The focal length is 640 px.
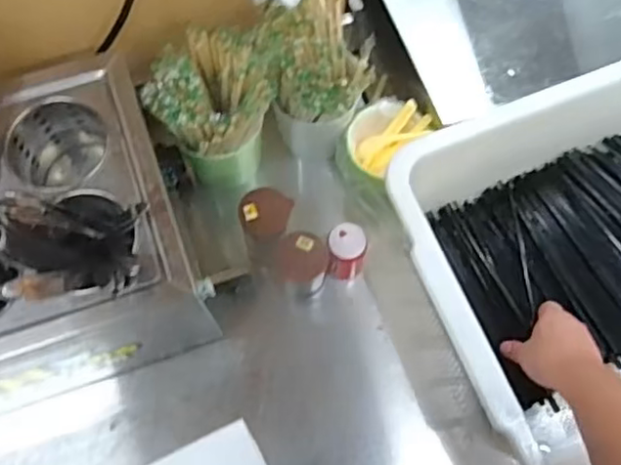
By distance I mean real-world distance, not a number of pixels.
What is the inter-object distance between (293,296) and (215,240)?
0.861 feet

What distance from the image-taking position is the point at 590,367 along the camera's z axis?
59.3 centimetres

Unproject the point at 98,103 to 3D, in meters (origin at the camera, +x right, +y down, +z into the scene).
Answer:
(-0.218, -0.133, 0.656)

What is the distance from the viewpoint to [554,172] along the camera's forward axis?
2.770 feet

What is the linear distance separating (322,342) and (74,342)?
314 mm

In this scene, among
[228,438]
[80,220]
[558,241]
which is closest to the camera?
[80,220]

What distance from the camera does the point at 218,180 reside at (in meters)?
0.885

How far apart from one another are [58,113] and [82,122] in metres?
0.028

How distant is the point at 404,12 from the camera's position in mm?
839

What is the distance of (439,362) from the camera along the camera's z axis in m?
0.807

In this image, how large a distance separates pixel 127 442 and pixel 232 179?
1.194 feet

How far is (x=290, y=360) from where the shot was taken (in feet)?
2.631

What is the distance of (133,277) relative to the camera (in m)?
0.568

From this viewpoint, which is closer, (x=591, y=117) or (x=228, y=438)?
(x=228, y=438)

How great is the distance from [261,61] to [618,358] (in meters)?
0.542

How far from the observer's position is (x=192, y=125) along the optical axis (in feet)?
2.165

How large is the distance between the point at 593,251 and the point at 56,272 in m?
0.630

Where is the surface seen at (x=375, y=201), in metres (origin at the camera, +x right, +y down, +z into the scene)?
(0.082, -0.039, 0.817)

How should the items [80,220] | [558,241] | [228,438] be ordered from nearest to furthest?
[80,220] → [228,438] → [558,241]

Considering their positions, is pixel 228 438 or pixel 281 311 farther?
pixel 281 311

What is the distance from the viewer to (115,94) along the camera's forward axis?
26.14 inches

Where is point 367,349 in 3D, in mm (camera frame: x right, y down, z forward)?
(70, 145, 792)

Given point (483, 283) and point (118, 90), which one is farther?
point (483, 283)
